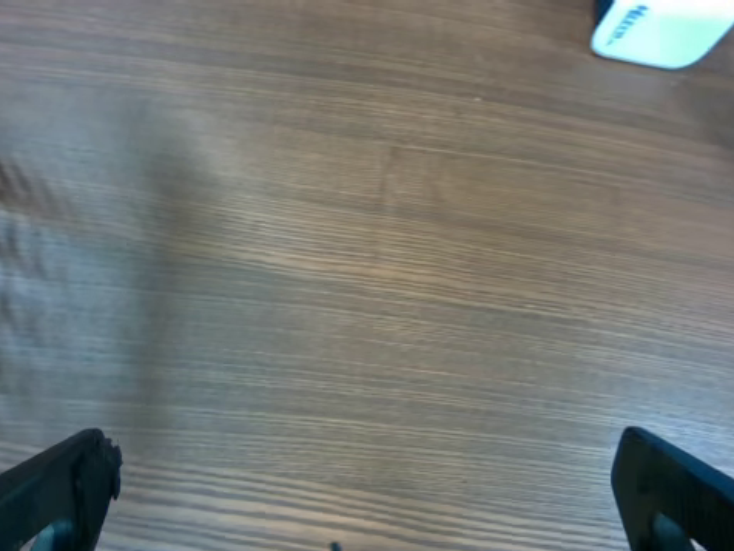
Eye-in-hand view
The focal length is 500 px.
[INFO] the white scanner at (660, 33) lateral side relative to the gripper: right
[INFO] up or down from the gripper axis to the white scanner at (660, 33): up
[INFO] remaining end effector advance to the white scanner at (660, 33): 32.7 cm
